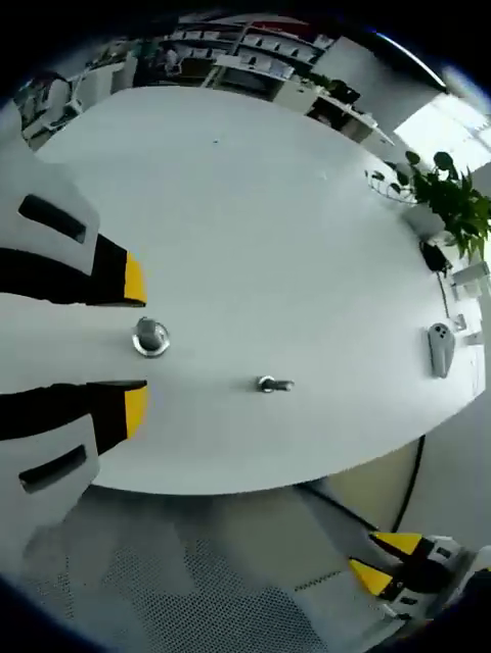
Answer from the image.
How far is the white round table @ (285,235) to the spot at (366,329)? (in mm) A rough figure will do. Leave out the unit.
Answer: 198
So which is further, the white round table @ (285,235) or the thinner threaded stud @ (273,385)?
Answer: white round table
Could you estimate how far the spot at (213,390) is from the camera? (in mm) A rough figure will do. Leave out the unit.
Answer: 229
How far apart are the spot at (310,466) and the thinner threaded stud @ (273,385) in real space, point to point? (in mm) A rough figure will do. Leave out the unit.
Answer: 145
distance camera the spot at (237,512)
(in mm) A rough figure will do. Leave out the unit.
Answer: 203
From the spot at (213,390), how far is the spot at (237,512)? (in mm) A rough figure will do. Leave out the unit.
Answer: 158
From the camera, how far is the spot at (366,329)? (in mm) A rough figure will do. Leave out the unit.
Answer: 312
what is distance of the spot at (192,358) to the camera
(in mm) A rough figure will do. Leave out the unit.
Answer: 229
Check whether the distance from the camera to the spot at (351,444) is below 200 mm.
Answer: no
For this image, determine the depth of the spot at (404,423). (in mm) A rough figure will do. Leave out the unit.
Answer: 319
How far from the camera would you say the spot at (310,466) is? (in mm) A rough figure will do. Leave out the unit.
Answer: 246
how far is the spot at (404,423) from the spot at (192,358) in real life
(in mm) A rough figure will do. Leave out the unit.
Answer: 419
